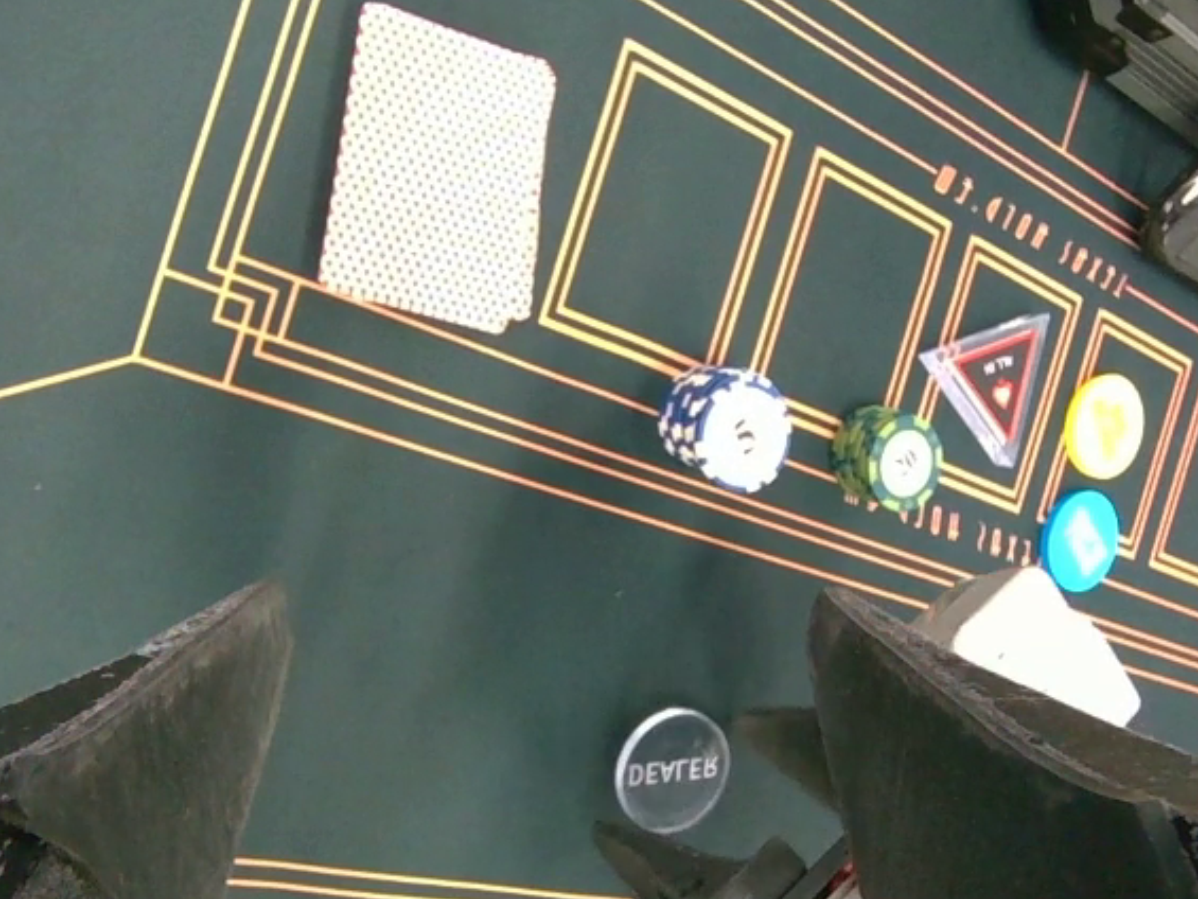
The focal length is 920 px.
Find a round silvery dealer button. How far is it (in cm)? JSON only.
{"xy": [673, 766], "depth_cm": 37.1}
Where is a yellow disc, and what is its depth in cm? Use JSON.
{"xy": [1103, 427], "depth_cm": 44.5}
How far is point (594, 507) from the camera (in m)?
0.345
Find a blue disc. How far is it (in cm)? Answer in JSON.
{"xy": [1078, 541], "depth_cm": 44.5}
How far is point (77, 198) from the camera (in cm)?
26.6
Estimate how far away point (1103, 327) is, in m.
0.444
